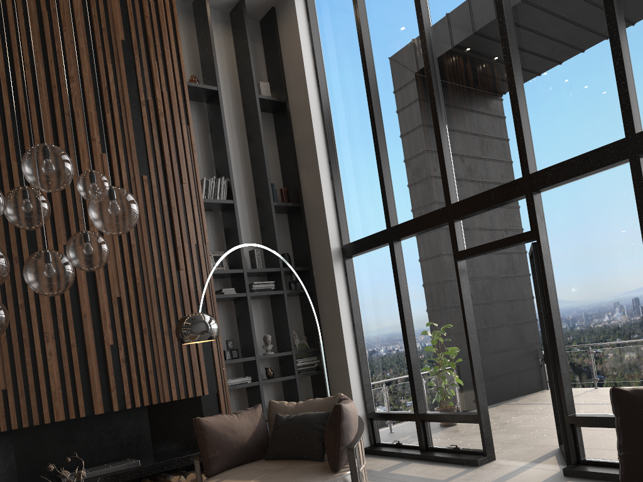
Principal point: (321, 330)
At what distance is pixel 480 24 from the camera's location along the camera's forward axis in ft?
16.4

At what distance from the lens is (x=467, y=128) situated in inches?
205

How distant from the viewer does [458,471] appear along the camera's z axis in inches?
202

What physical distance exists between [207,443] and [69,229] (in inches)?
96.1

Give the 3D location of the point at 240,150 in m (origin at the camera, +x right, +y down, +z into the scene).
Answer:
(-1.02, -2.26, 6.93)

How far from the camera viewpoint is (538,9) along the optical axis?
4.54 meters

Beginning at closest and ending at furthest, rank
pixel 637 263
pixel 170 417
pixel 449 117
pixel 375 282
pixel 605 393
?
pixel 637 263, pixel 605 393, pixel 449 117, pixel 170 417, pixel 375 282

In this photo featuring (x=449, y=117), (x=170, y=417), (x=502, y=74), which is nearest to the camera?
(x=502, y=74)

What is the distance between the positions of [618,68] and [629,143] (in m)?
0.55

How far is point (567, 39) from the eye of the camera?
437cm

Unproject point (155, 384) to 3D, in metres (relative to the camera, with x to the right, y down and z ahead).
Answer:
(-1.66, 0.54, 5.49)

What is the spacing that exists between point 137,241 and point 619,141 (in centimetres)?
434

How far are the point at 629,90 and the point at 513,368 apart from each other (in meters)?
6.05

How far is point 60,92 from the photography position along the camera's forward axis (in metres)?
5.26

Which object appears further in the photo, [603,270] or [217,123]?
[217,123]

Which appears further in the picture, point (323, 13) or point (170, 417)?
point (323, 13)

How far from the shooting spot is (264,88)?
23.0 ft

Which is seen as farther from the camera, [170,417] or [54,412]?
[170,417]

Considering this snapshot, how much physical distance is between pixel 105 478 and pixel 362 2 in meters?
5.66

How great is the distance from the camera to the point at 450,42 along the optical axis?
5.27 meters

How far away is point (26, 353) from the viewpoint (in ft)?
15.9

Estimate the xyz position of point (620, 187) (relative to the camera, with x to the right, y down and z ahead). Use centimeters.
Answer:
(226, -108, 416)

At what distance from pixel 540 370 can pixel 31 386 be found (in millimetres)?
8220
